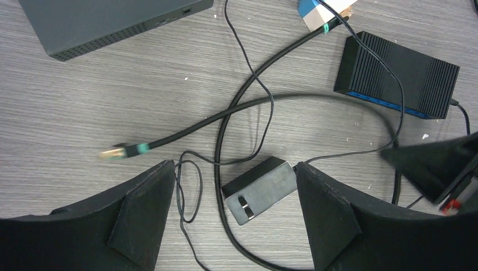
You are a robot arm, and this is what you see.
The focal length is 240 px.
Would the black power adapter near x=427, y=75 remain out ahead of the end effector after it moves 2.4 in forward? yep
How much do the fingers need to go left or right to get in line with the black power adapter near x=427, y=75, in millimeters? right by 224 mm
